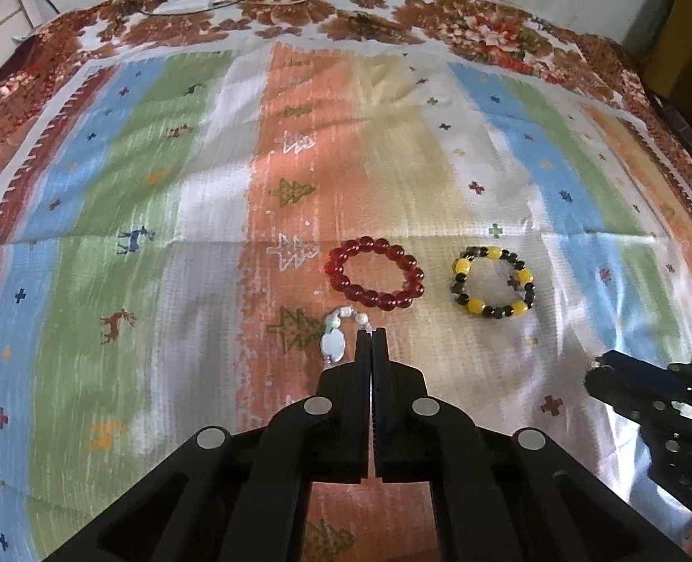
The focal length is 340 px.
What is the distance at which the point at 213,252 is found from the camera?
10.29 inches

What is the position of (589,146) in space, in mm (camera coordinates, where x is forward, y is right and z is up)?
(450, 427, 232)

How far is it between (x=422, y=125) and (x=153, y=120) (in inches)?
13.40

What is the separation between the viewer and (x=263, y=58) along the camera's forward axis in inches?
16.77

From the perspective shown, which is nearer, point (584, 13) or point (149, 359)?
point (149, 359)

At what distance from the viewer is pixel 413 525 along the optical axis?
0.577ft

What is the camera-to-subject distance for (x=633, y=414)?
110mm

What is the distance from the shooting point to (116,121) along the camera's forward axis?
0.334 meters

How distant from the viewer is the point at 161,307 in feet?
0.749

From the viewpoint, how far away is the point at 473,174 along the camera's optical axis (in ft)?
1.129

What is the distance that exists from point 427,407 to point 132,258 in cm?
26.4

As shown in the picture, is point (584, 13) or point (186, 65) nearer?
point (186, 65)

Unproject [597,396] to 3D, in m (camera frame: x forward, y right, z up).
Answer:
(0.138, 0.134, -0.066)

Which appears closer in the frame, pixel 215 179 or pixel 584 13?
pixel 215 179

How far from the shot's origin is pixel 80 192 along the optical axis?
0.271 m

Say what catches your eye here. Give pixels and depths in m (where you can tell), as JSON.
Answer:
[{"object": "red bead bracelet", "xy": [376, 279]}, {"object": "striped cloth", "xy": [88, 281], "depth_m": 0.226}]

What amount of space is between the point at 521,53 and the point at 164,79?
77.9 centimetres

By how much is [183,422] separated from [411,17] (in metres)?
0.822
